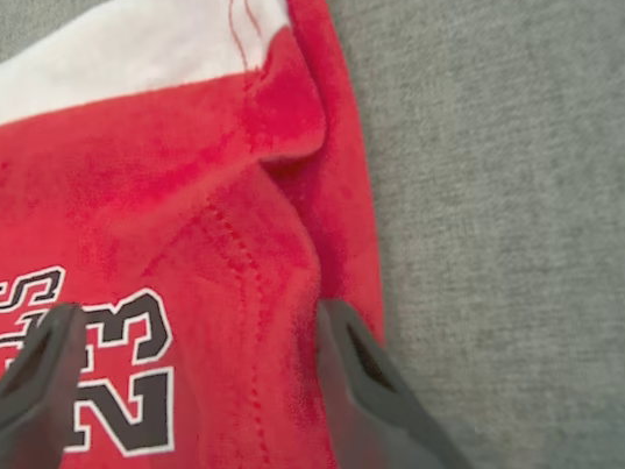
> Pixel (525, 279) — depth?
10.6 cm.
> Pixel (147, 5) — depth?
12.5 cm.
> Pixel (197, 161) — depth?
12.4 cm.
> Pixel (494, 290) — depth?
10.7 cm.
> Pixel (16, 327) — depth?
12.4 cm.
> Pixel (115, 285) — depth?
12.2 cm.
